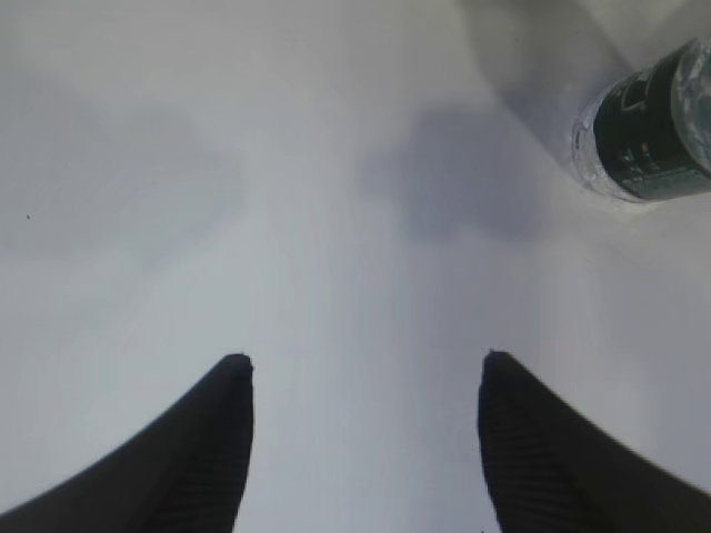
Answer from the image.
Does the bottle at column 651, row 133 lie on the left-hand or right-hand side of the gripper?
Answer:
Right
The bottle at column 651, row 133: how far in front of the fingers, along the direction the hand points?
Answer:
108 millimeters
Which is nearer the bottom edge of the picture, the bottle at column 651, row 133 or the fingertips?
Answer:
The fingertips
